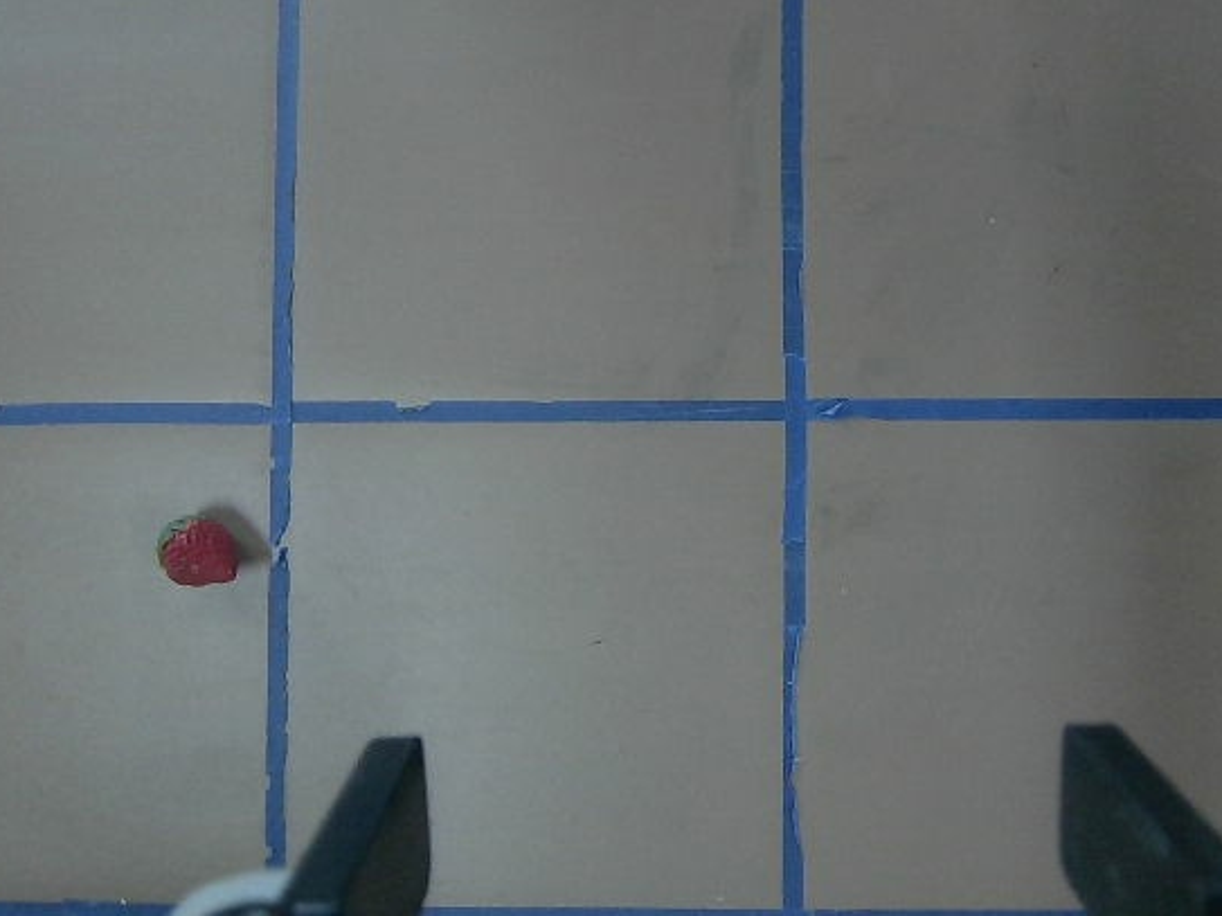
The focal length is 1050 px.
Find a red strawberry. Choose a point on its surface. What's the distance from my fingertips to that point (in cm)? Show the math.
Where the fingertips would meet: pixel (737, 755), depth ≈ 16.0 cm
Red strawberry: pixel (196, 545), depth ≈ 46.9 cm
Ahead = object depth − fingertip depth = 46.9 − 16.0 = 30.9 cm
Right of the fingertips ≈ -21.9 cm
Down from the fingertips ≈ 1.7 cm
Straight-line distance = √(ahead² + right² + down²) = √(30.9² + (-21.9)² + 1.7²) = 37.9 cm
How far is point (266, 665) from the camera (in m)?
0.493
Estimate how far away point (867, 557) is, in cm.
49.2
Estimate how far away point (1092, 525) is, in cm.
49.1
